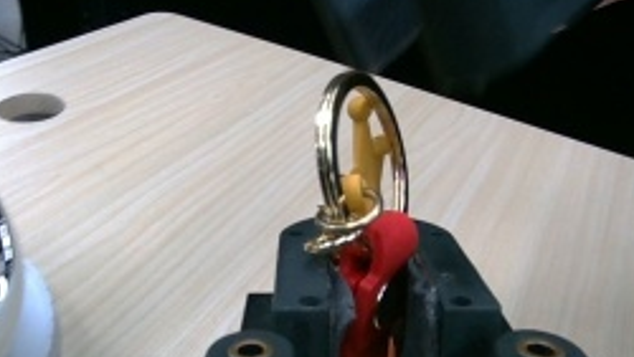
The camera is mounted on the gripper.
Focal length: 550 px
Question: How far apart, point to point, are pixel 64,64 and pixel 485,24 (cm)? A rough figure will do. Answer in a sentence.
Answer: In the real scene, pixel 64,64 and pixel 485,24 are separated by 50 cm, point to point.

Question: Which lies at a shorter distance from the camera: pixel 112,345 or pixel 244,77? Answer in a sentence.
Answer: Comparing how far pixel 112,345 and pixel 244,77 are from the camera, the nearer is pixel 112,345.

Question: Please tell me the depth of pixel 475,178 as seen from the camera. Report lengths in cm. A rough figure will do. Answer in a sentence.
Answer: Relative to the camera, pixel 475,178 sits at a depth of 41 cm.

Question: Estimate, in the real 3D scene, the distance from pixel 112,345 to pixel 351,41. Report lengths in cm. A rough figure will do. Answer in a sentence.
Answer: A string stretched from pixel 112,345 to pixel 351,41 would measure 21 cm.

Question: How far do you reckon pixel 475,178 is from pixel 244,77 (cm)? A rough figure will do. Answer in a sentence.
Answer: In the real scene, pixel 475,178 and pixel 244,77 are separated by 22 cm, point to point.

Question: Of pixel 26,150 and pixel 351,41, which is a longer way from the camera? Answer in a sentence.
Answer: Between pixel 351,41 and pixel 26,150, the one that lies farther from the camera is pixel 26,150.

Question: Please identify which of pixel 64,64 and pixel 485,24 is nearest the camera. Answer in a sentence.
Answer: For pixel 64,64 versus pixel 485,24, closer to the camera is pixel 485,24.

